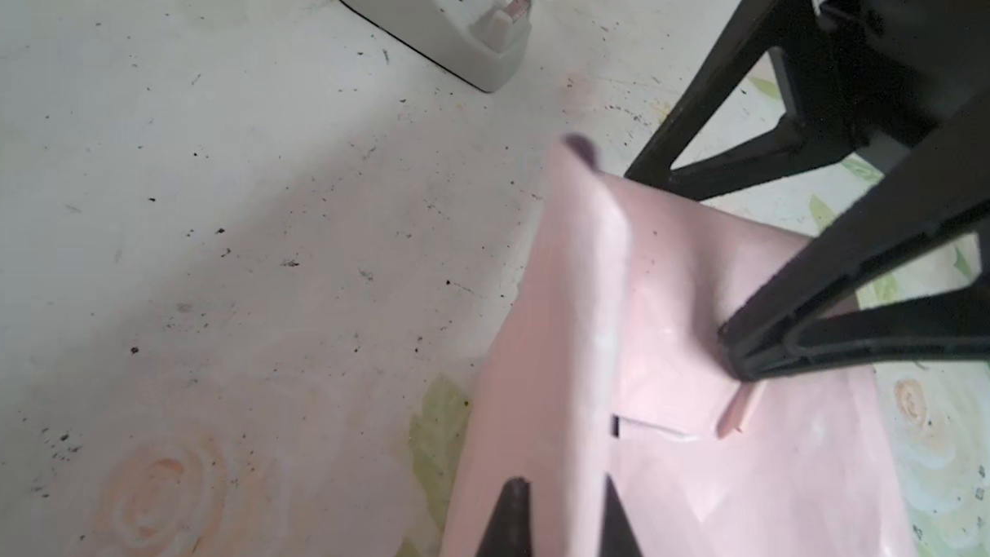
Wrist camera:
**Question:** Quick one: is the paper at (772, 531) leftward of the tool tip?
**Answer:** no

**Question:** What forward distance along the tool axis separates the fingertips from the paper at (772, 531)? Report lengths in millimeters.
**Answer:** 10 mm

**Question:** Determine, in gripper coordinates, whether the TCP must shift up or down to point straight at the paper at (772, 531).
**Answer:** down

